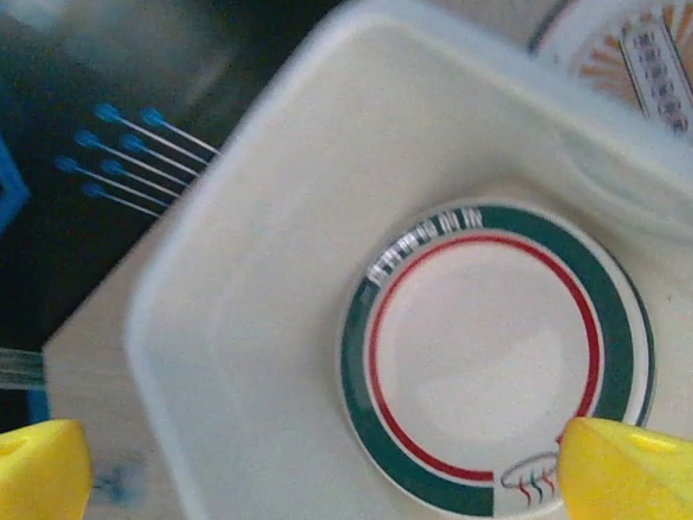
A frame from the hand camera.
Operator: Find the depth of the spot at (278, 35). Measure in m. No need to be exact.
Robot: 0.51 m
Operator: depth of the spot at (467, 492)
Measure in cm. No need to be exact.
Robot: 30 cm
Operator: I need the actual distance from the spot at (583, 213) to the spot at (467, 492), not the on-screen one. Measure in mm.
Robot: 173 mm
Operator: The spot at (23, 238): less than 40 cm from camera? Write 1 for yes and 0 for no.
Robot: 0
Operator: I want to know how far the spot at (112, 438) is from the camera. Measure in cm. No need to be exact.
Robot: 58 cm
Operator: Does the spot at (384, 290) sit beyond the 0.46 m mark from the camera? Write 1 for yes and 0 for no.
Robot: 0
